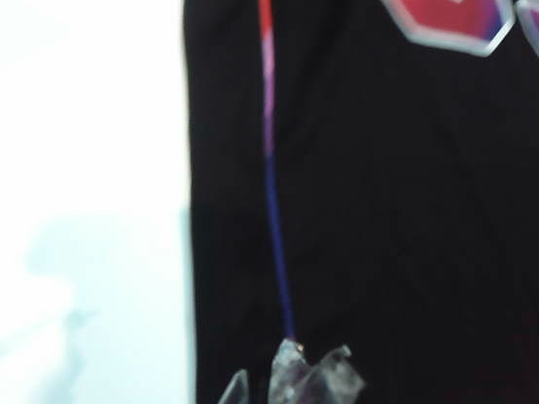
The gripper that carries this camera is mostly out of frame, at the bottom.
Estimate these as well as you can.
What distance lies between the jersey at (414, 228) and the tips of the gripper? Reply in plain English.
The separation between the fingertips and the jersey at (414, 228) measures 14.8 cm.
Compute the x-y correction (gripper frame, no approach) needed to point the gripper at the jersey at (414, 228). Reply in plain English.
To line the gripper up with the jersey at (414, 228) in its own frame, it should move 6.8 cm right and 3.2 cm down.
